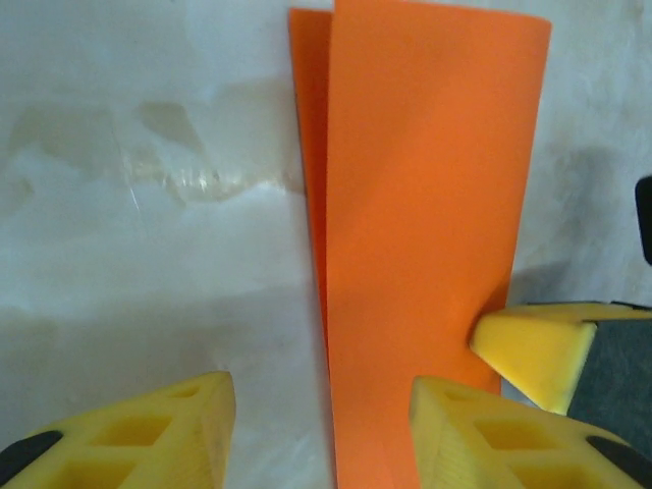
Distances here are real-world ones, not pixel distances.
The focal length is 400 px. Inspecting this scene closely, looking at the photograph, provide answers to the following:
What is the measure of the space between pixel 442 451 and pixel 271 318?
5.1cm

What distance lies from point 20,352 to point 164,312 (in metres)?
0.026

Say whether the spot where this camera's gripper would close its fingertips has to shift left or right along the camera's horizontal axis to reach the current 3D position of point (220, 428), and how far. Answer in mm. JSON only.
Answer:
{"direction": "left", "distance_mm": 22}

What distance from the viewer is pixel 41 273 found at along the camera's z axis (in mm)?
73

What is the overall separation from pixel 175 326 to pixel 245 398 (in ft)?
0.097

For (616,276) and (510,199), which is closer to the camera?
(510,199)

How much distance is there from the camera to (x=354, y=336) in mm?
123

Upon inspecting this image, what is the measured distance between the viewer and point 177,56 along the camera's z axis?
0.079 meters

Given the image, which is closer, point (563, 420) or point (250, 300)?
point (563, 420)

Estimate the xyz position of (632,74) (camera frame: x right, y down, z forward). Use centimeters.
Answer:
(16.1, -8.9, 20.4)

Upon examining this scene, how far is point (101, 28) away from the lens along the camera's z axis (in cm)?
7.0

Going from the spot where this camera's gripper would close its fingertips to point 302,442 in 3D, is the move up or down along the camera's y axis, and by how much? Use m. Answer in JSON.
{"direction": "down", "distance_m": 0.025}

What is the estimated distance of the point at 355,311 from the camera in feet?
0.397

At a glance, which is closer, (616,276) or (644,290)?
(616,276)

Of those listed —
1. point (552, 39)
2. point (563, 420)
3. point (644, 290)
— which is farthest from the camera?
point (644, 290)

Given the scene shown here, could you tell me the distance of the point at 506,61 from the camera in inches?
5.40

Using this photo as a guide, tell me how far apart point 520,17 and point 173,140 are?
128mm

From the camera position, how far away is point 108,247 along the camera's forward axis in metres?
0.079

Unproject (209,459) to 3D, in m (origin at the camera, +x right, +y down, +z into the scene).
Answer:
(-0.021, 0.041, 0.076)

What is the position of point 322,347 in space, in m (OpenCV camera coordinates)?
(0.001, 0.029, 0.118)

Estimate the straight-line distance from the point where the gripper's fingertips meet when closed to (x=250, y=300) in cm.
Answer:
2.9

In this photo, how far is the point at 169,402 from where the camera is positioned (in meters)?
0.075

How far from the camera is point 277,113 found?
0.308 feet

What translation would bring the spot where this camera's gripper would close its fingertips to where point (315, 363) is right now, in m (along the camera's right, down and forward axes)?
(-0.002, -0.001, 0.023)

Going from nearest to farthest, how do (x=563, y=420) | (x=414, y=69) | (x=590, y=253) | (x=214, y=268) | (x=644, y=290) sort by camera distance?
(x=563, y=420) → (x=214, y=268) → (x=414, y=69) → (x=590, y=253) → (x=644, y=290)

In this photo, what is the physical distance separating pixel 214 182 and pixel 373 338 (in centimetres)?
7.1

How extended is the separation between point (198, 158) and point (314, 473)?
103mm
